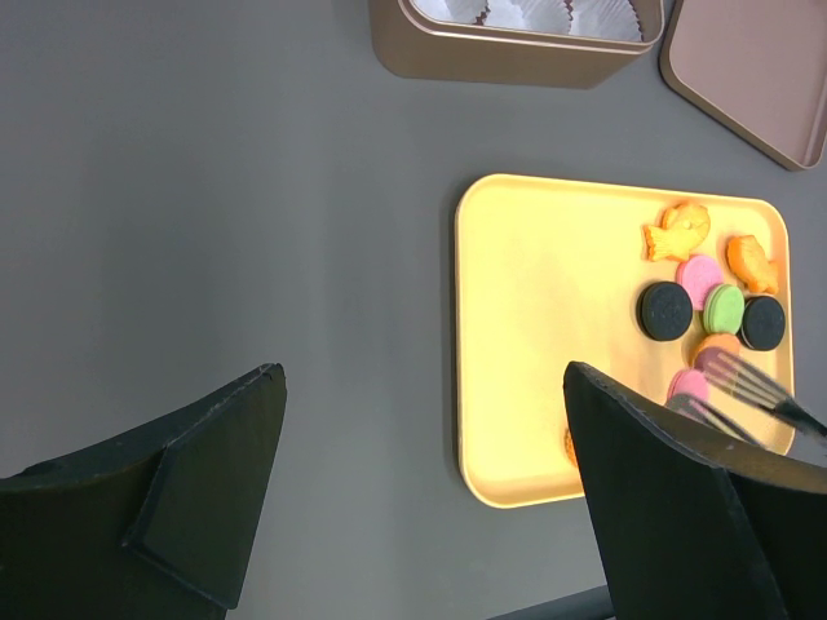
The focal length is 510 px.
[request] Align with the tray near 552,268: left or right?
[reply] Easy: right.
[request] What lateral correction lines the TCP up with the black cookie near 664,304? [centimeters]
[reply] 18 cm to the right or so.
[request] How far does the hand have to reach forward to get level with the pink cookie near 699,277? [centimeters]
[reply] The pink cookie near 699,277: 20 cm.
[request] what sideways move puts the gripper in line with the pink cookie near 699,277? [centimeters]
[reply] 22 cm to the right, more or less.
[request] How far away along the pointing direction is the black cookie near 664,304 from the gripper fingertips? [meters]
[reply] That'd be 0.17 m.
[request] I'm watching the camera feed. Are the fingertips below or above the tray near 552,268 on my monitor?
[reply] In the photo, the fingertips are below the tray near 552,268.
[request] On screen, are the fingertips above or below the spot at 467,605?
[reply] In the camera image, the fingertips are above the spot at 467,605.
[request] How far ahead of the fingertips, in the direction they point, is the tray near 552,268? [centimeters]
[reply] 17 cm more.
